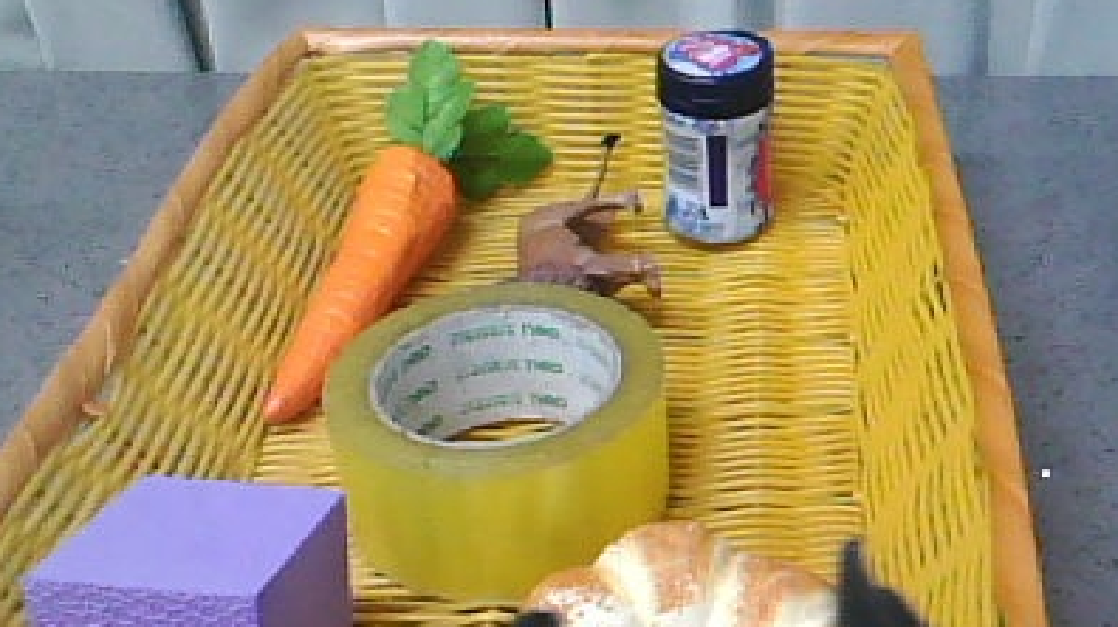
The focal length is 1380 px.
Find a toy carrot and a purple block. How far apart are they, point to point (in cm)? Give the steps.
Toy carrot: pixel (376, 258), depth ~ 54.1 cm
Purple block: pixel (184, 611), depth ~ 33.2 cm
Gap in the image plane ~ 9.5 cm
Depth gap = 54.1 - 33.2 = 20.9 cm
Straight-line distance = sqrt(gap in the image plane**2 + depth gap**2) = sqrt(9.5**2 + 20.9**2) = 23.0 cm
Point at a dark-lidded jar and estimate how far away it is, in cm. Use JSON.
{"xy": [715, 136], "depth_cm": 55.7}
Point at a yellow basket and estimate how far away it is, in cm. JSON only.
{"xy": [961, 329], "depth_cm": 44.3}
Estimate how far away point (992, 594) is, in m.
0.34
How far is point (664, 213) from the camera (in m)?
0.60
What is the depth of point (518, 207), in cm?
61.5
